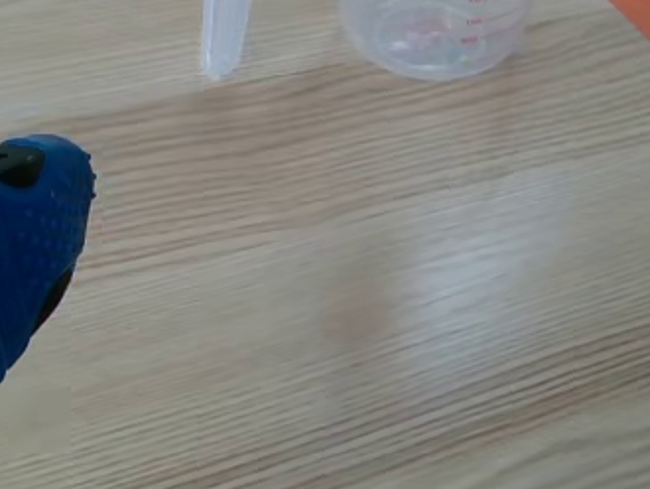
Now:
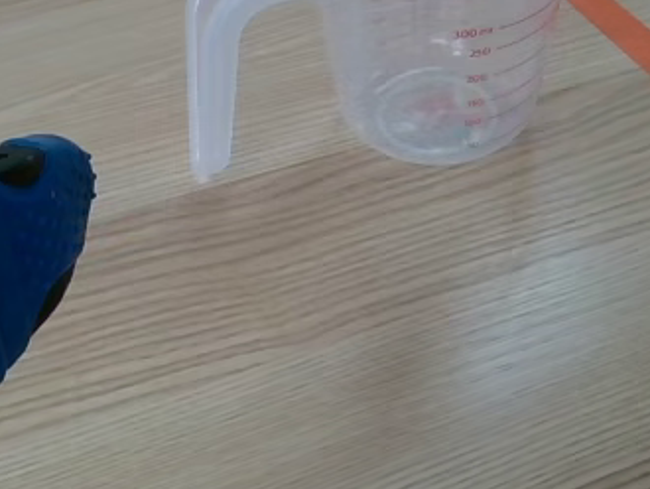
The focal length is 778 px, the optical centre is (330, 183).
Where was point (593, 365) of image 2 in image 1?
[564, 258]
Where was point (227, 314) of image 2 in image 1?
[236, 199]
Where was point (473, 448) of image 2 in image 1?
[459, 321]
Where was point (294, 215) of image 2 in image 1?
[297, 117]
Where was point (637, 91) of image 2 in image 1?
[612, 29]
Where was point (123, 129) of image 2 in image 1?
[130, 29]
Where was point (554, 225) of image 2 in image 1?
[534, 140]
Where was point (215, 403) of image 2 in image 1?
[227, 274]
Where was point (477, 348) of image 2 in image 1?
[463, 239]
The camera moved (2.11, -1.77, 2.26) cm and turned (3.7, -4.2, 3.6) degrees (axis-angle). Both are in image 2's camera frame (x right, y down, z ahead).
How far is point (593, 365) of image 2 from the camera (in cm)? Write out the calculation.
In image 1: (564, 258)
Lens distortion: small
With the camera's turn undone = (564, 258) rotated by (-3.7, 4.2, -3.6) degrees = (636, 294)
Shift in y = 294 - 365 = -71 px
Pixels from centre = 294 - 183 = 111 px
Depth = (focal length · move down - pixels from centre · move ahead) / shift = (778 · (-1.77) - 111 · 2.26) / (-71) = (-1377.06 - 250.86) / (-71) = -1627.92 / (-71) = 22.9 cm
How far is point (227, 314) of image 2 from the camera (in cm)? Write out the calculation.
In image 1: (236, 199)
Lens distortion: small
With the camera's turn undone = (236, 199) rotated by (-3.7, 4.2, -3.6) degrees = (296, 253)
Shift in x = 296 - 227 = 69 px
Pixels from centre = 296 - 330 = -34 px
Depth = (focal length · move right - pixels from centre · move ahead) / shift = (778 · 2.11 - (-34) · 2.26) / 69 = (1641.58 - (-76.84)) / 69 = 1718.42 / 69 = 24.9 cm
